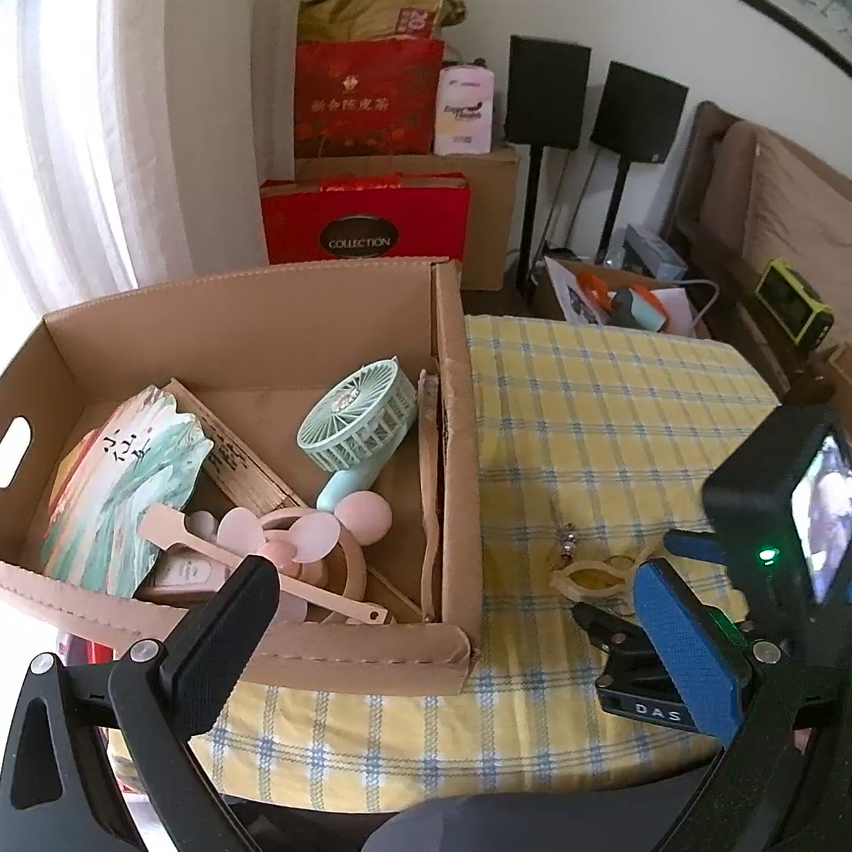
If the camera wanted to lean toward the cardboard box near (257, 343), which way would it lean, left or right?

Left

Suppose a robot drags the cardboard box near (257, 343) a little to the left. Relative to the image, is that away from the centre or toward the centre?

Away from the centre

